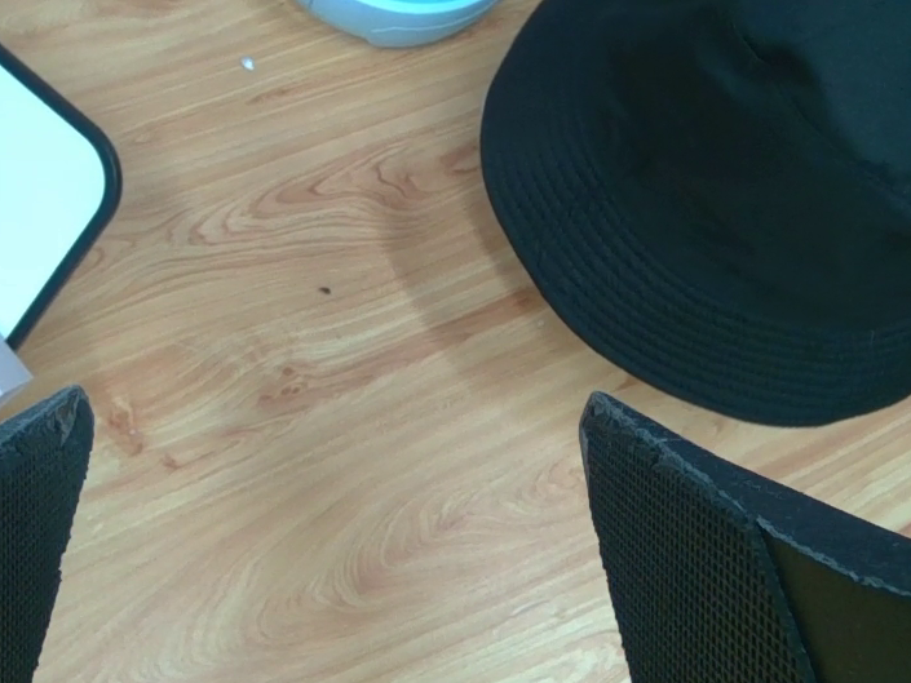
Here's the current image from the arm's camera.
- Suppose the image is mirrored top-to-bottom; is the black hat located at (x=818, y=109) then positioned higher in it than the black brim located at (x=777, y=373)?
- No
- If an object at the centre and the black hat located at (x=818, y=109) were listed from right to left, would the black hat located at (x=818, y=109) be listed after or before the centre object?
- Before
